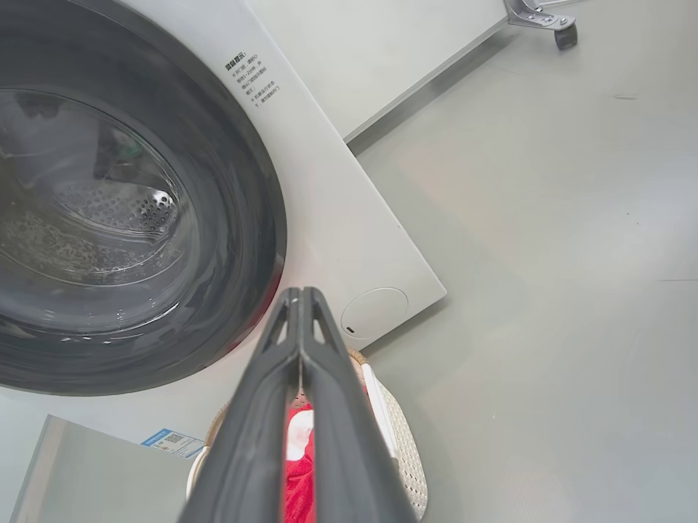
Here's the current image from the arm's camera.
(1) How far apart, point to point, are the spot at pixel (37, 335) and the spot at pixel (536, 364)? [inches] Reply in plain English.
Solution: The real-world distance between the spot at pixel (37, 335) and the spot at pixel (536, 364) is approximately 25 inches.
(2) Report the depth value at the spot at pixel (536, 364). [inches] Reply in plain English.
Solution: In camera coordinates, the spot at pixel (536, 364) has a depth of 19 inches.
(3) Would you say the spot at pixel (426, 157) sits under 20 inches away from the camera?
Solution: no
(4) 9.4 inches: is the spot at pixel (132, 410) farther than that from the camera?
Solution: yes
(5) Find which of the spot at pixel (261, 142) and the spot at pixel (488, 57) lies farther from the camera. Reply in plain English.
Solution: Of the spot at pixel (261, 142) and the spot at pixel (488, 57), the one farther from the camera is the spot at pixel (488, 57).
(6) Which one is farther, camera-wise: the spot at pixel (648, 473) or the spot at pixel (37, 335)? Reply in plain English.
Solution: Comparing the spot at pixel (37, 335) and the spot at pixel (648, 473), the more distant object is the spot at pixel (37, 335).
